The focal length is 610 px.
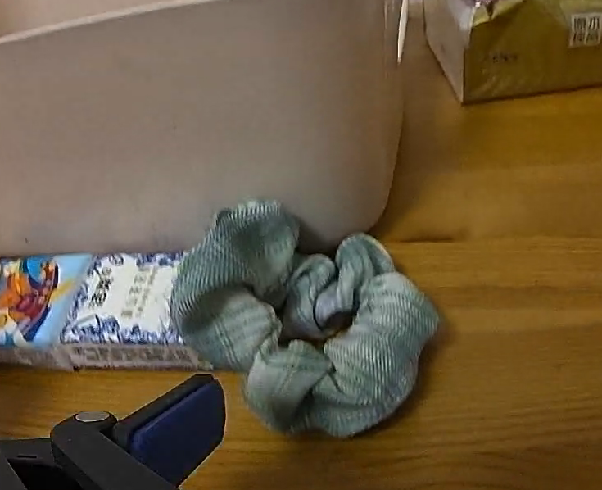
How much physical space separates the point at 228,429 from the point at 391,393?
0.060 meters

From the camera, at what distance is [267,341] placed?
0.187 m

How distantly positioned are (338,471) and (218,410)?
0.229ft

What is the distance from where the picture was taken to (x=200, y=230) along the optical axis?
239 millimetres

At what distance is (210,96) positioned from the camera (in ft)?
0.631

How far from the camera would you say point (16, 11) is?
385mm

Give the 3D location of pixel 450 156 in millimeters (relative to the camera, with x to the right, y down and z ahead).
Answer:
(72, -43, 292)

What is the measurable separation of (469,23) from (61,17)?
0.284m

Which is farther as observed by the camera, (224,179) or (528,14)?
(528,14)

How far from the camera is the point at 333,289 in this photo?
209 millimetres

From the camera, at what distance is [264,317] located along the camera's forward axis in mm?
189

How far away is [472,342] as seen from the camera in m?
0.210

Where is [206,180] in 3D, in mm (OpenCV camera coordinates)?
(-34, -23, 219)

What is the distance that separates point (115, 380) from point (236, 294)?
75 millimetres

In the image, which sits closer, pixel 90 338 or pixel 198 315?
pixel 198 315

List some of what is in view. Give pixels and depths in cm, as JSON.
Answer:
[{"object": "gold tissue box", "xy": [557, 24], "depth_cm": 28.7}, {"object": "soft green scrunchie", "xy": [311, 319], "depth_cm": 20.7}]

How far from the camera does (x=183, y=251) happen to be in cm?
24.9

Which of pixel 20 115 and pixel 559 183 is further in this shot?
pixel 559 183
